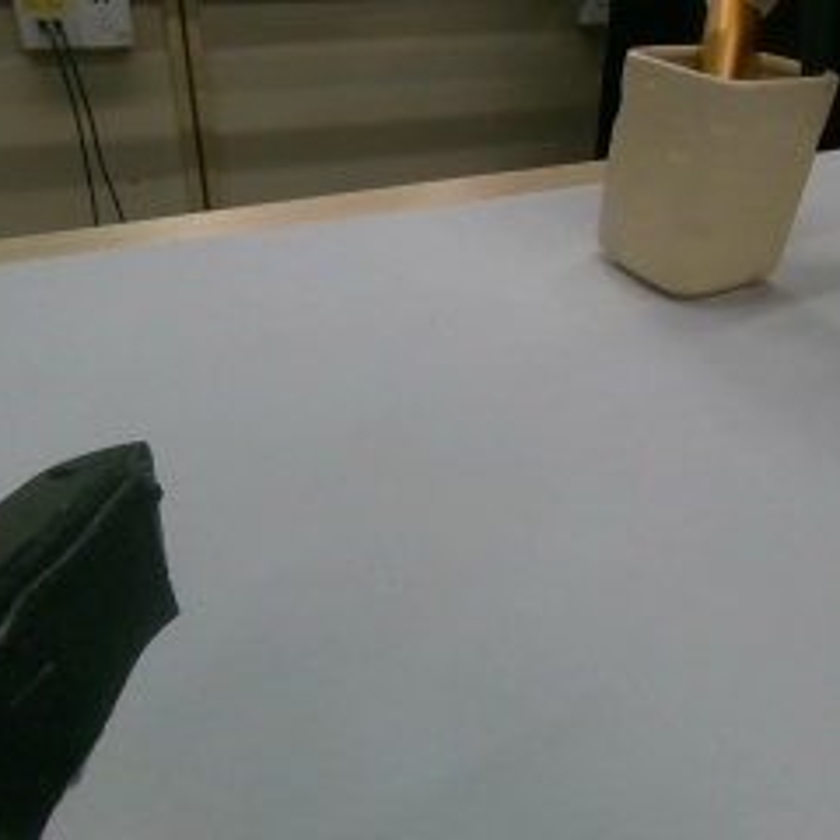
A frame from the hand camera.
1. How far should the jaws open to grab the cream square cup at (715,138)?
approximately 9.8 centimeters
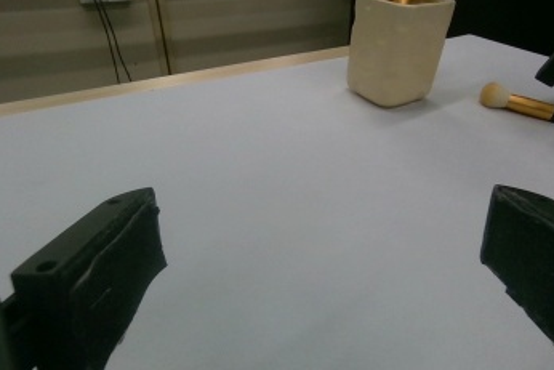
2. How far should the jaws open to grab the cream ceramic cup at (397,36)?
approximately 9.4 centimeters
